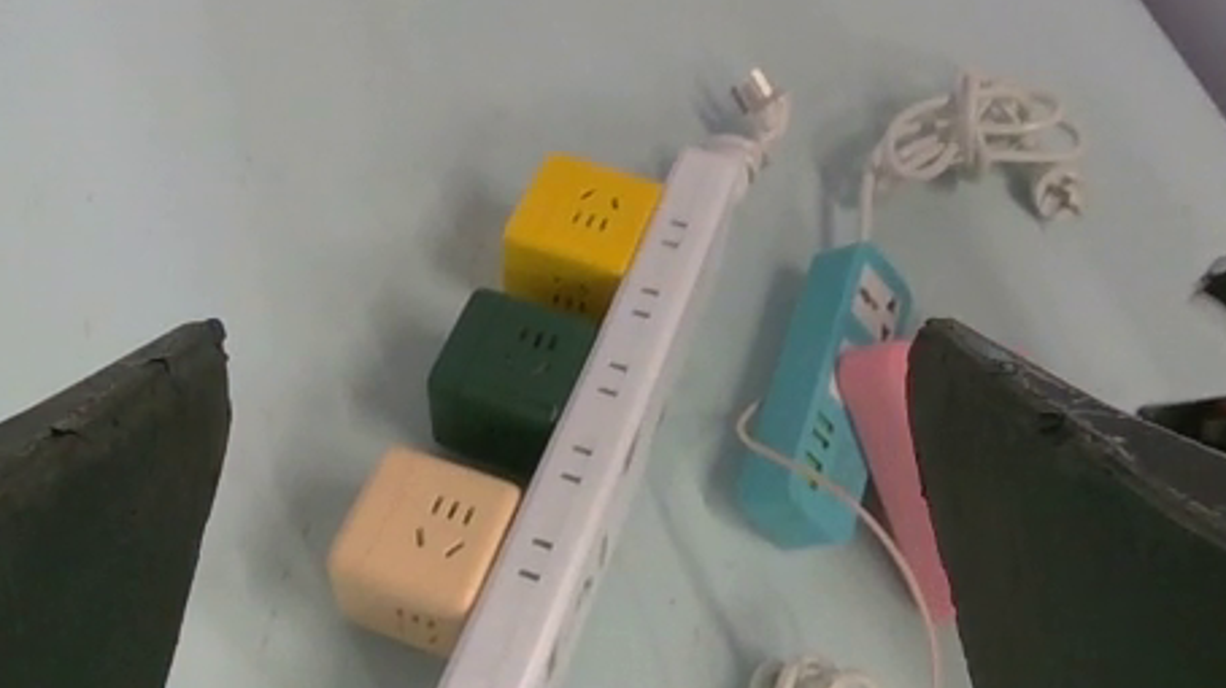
- How about the cream cube socket, does it exceed 4 centimetres across? Answer yes or no.
- Yes.
- Taking depth into account, what's the distance between the cream cube socket seen at (x=414, y=549) and the pink power strip seen at (x=868, y=373) in cm? Reply in plain English.
- About 23.4 centimetres, straight-line.
- Which sits in front relative to the camera, the pink power strip or the cream cube socket? Reply in plain English.
- Pretty sure it's the cream cube socket.
